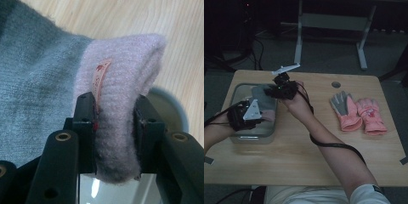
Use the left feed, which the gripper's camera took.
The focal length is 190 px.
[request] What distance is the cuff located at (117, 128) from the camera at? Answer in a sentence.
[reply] The scene depth at the cuff located at (117, 128) is 0.09 metres.
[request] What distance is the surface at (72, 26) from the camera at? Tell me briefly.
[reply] The scene depth at the surface at (72, 26) is 0.35 metres.
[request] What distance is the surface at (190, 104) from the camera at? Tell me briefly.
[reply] The scene depth at the surface at (190, 104) is 0.23 metres.
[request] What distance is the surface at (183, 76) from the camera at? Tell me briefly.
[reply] The scene depth at the surface at (183, 76) is 0.24 metres.
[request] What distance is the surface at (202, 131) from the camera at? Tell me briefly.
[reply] The scene depth at the surface at (202, 131) is 0.22 metres.
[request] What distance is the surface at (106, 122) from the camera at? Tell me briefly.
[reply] The scene depth at the surface at (106, 122) is 0.09 metres.
